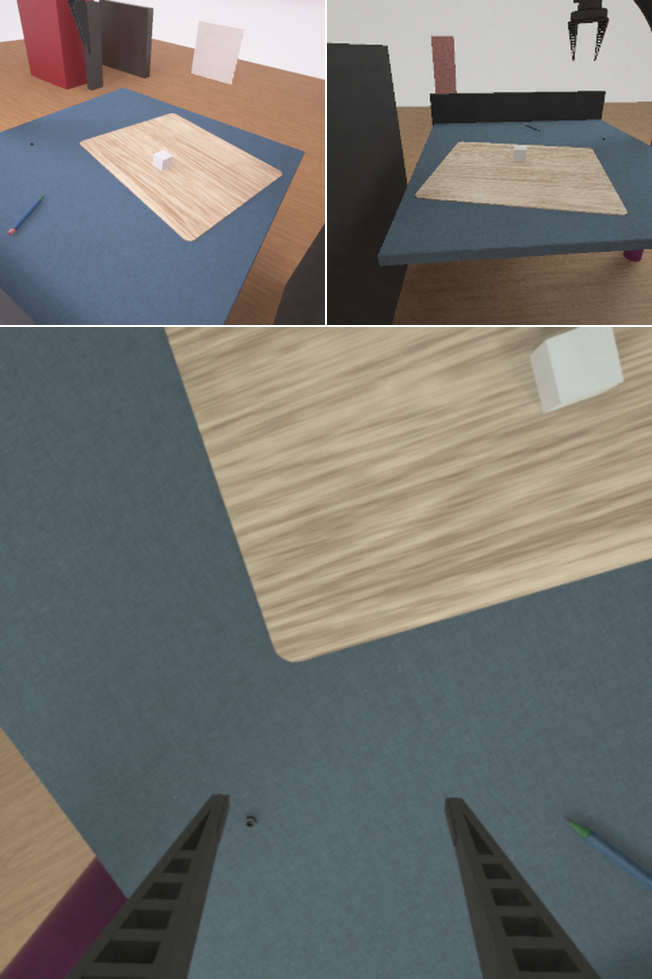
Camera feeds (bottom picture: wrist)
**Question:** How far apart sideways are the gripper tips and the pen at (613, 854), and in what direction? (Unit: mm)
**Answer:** Right 223mm.

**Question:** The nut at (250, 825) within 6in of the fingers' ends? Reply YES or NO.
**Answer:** NO.

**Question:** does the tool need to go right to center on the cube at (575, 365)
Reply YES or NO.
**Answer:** YES.

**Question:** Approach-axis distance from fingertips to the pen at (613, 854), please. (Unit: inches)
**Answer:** 9.6in.

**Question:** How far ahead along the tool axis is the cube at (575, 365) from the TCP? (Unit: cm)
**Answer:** 27.9cm.

